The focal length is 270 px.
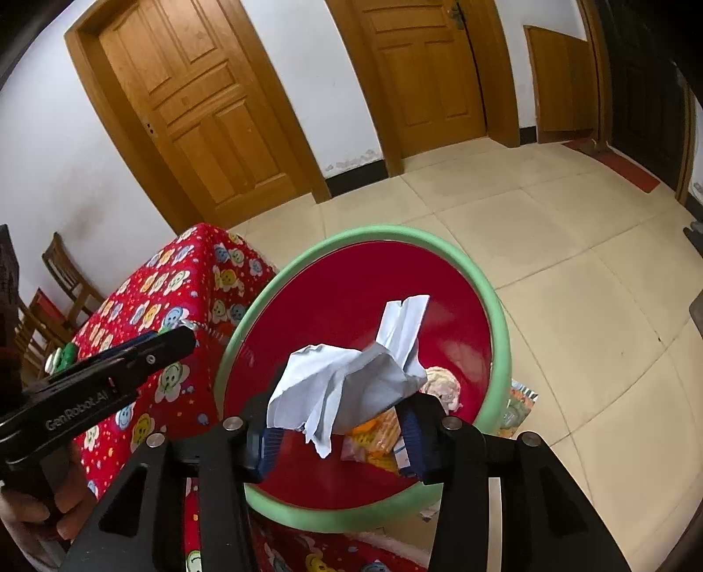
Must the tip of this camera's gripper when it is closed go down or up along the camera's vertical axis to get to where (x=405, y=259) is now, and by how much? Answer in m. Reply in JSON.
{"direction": "up", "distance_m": 0.074}

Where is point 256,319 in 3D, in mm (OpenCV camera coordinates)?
(-91, 19, 268)

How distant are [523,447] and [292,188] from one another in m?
1.749

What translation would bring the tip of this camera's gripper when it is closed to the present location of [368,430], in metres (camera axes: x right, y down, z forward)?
(0.029, 0.128, 0.191)

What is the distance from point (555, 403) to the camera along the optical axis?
0.494 m

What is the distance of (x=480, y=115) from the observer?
139.2 centimetres

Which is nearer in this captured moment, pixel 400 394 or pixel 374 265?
pixel 400 394

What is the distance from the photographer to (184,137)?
1.197 meters

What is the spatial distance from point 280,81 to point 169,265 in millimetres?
1189

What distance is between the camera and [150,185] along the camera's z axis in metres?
1.171

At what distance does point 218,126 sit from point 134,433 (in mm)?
1648

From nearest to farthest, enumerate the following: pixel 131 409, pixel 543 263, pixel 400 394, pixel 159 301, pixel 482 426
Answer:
pixel 400 394 → pixel 482 426 → pixel 131 409 → pixel 159 301 → pixel 543 263

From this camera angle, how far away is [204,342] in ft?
0.697

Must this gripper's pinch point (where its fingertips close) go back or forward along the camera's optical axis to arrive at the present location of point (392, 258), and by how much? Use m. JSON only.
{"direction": "forward", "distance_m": 0.118}

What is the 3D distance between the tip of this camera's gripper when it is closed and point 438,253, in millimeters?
127

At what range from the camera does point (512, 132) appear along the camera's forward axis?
50.02 inches

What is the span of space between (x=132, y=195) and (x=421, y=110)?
185.2 centimetres

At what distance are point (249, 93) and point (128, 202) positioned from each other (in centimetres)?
96.5

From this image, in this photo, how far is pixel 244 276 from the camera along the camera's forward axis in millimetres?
455

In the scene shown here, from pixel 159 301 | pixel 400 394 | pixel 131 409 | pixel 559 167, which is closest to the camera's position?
pixel 400 394

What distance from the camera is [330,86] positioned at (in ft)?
3.353

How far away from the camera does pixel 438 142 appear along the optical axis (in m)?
1.528

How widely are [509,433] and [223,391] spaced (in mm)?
362

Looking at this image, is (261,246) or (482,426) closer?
(482,426)

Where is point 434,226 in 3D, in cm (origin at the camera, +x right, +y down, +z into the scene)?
(37.3, -31.2, 106.3)

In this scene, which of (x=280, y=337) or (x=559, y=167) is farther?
(x=559, y=167)

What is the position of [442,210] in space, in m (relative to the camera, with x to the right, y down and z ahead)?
(0.430, -0.401, 1.108)
